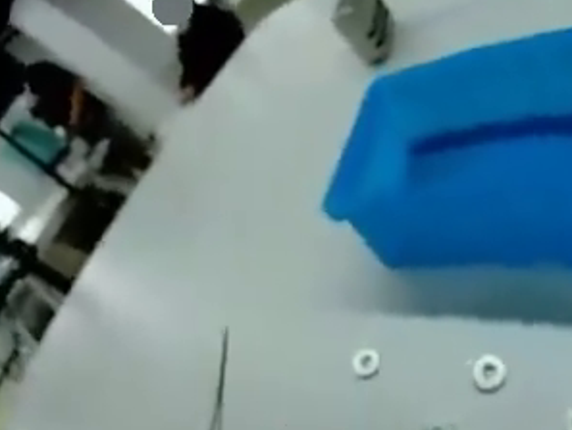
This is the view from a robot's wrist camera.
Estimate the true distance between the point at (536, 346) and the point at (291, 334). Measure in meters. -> Around 0.15 m.
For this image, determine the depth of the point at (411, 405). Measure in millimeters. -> Around 166 mm.
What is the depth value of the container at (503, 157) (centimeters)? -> Around 22 cm.
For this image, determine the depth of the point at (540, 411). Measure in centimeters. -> Around 13 cm.
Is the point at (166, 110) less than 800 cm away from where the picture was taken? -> Yep.
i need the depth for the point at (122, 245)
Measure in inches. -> Around 24 in.
